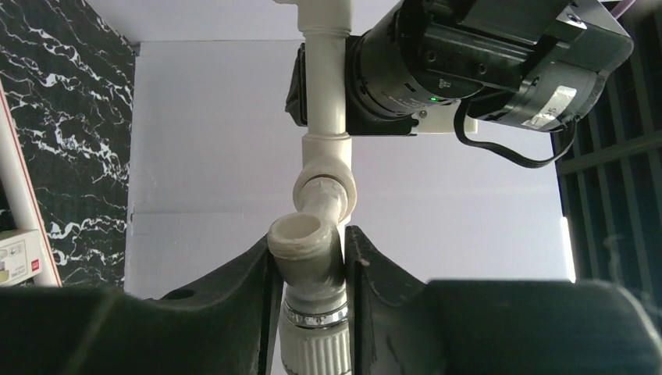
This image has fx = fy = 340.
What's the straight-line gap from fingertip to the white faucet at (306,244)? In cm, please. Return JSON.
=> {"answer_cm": 4.0}
